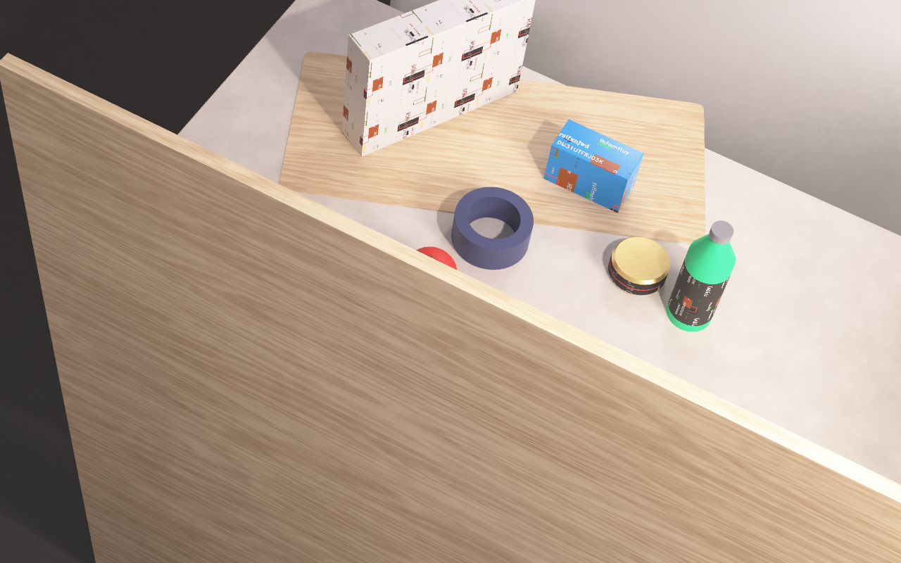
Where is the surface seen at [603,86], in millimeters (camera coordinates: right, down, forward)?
(282, -360, 2821)

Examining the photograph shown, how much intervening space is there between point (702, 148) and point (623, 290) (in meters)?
0.315

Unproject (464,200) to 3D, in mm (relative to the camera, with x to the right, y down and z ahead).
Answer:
(20, -115, 2188)

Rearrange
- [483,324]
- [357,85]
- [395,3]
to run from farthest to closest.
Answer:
[395,3]
[357,85]
[483,324]

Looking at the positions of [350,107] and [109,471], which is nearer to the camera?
[350,107]

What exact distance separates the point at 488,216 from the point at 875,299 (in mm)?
574

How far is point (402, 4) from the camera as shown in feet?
9.583

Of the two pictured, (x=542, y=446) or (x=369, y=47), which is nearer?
(x=542, y=446)

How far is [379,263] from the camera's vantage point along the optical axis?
167.1 cm

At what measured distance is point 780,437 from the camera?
1564 millimetres

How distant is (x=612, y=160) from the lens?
7.288ft

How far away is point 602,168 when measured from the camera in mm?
2211

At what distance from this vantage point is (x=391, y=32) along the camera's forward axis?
2149 millimetres

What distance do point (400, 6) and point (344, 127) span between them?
0.706 metres

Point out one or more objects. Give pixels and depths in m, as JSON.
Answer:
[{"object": "box", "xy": [431, 67], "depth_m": 2.210}]

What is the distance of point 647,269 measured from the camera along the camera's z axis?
2167mm

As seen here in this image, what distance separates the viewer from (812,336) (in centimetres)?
217.3

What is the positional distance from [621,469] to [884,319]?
25.79 inches
